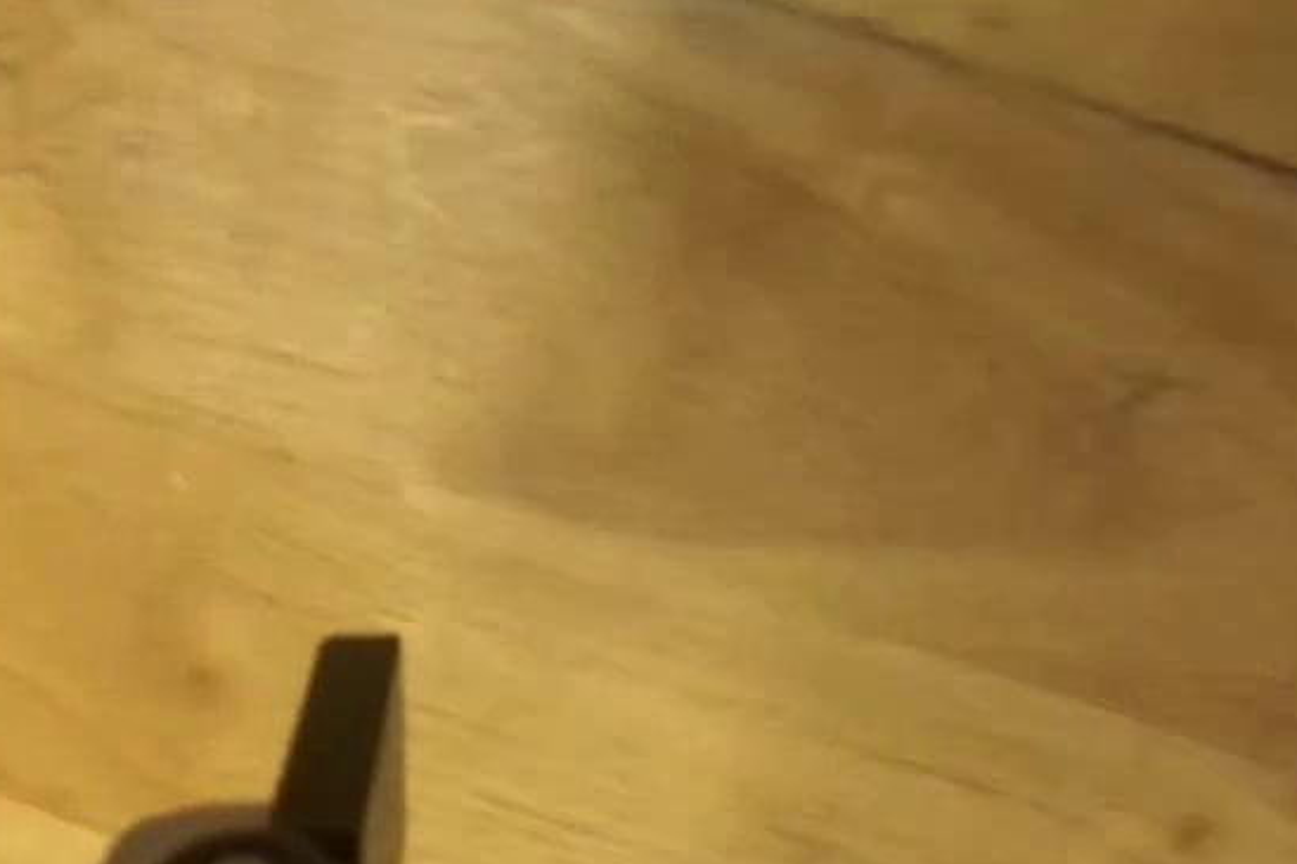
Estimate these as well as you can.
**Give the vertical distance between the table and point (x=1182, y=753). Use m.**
About 0.00 m.

